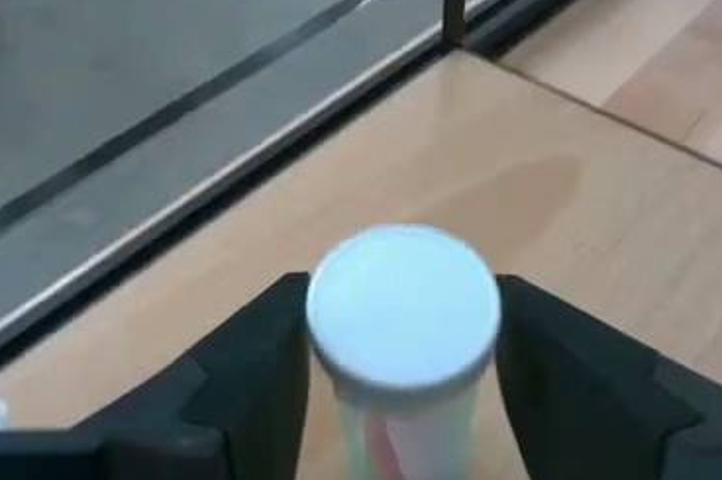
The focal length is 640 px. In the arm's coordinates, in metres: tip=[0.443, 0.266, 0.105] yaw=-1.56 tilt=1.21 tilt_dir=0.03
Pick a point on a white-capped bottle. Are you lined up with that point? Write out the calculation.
White-capped bottle: at (403, 324)
Where the gripper would land if it went straight down: (403, 301)
Error right in the picture ≈ -0.001 m
Error up in the picture ≈ -0.015 m
Picture right, in the arm's axes = (cos(yaw), sin(yaw)) = (cos(-1.56), sin(-1.56)) = (0.011, -1.000)
Picture up, in the arm's axes = (-sin(yaw), cos(yaw)) = (1.000, 0.011)
Move = error right × picture right + error up × picture up = -0.001 × (0.011, -1.000) + (-0.015) × (1.000, 0.011) = (-0.015, 0.001) m
Goal = tip + move = (0.443, 0.266) + (-0.015, 0.001) = (0.428, 0.267) m
Distance to move = √((-0.015)² + 0.001²) = 0.015 m
Lined up (within 0.02 m)? 0.015 < 0.02, so yes
